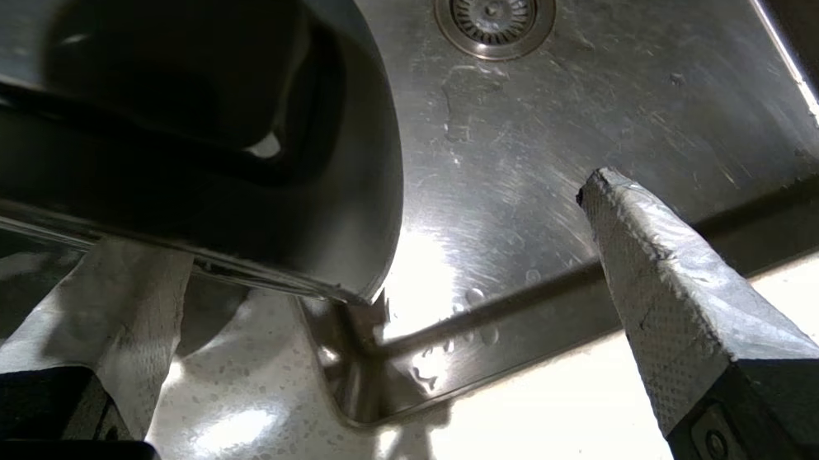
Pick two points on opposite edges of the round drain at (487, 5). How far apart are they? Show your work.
Real span ≈ 11.7 cm
Opposite edges: (435, 5), (554, 5)
Apparent span = 554 − 435 = 119 px
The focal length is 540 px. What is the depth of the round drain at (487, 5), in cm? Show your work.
Distance from the camera = focal length × real span ÷ apparent span = 540 × 11.7 ÷ 119 = 53.1 cm
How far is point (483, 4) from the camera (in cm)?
53.7
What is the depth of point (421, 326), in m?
0.49
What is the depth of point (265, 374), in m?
0.25
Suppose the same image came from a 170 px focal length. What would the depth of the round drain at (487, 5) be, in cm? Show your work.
Distance from the camera = focal length × real span ÷ apparent span = 170 × 11.7 ÷ 119 = 16.7 cm
